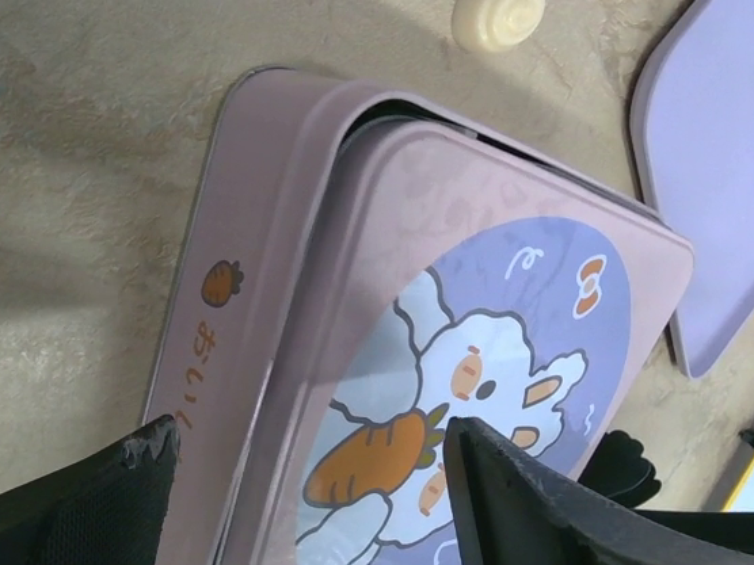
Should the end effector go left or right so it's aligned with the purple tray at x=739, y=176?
Right.
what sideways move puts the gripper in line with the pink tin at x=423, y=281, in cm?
2.6 cm right.
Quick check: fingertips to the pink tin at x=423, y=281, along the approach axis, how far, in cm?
3.4 cm.
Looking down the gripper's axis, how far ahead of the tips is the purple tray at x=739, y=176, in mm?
259 mm.
